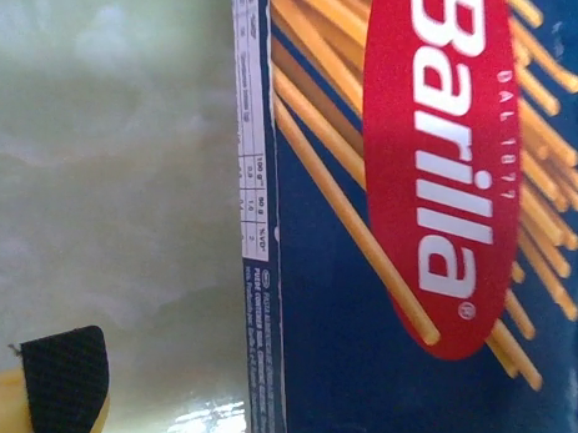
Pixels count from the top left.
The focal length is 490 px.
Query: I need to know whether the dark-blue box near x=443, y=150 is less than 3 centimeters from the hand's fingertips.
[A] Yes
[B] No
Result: B
